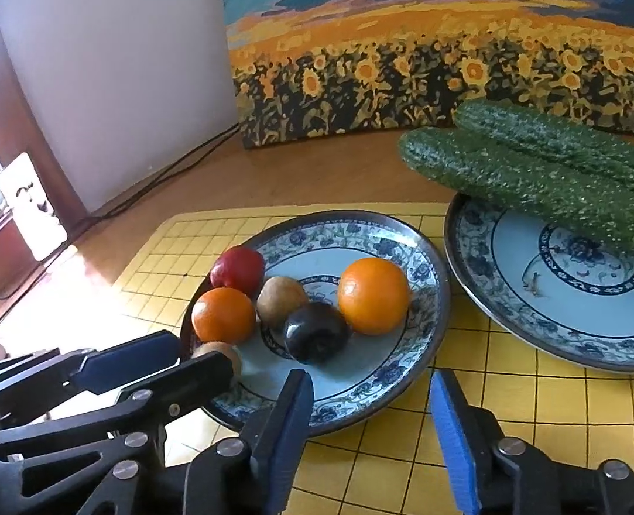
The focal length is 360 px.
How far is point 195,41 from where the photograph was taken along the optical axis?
16.59 inches

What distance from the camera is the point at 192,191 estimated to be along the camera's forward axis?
1.296 ft

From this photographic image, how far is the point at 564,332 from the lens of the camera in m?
0.129

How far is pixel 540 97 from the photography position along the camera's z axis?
0.281 meters

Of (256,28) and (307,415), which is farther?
(256,28)

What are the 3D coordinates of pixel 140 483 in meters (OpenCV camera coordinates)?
(-0.043, 0.050, 0.064)

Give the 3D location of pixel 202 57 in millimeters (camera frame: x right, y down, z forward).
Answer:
(-171, -282, 437)

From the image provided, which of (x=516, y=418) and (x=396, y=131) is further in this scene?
(x=396, y=131)

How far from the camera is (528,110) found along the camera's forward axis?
0.192m

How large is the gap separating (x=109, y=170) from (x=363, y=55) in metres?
0.404

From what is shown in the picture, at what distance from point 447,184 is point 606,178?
96 millimetres

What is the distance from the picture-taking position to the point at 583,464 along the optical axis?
0.302ft

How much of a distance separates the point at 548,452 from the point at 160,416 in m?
0.145

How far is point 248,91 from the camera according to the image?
39.8 centimetres

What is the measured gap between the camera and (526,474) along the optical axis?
56mm

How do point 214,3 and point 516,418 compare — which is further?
point 214,3

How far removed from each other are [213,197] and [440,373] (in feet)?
1.029

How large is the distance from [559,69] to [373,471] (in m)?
0.374

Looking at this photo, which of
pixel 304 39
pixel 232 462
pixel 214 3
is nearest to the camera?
pixel 232 462

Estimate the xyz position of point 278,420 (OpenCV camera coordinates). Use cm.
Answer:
(-1.2, 4.4, 9.1)

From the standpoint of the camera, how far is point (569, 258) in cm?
16.0

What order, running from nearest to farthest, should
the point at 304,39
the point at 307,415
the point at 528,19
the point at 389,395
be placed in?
the point at 307,415 < the point at 389,395 < the point at 528,19 < the point at 304,39

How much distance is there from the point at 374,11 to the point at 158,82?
12.31 inches
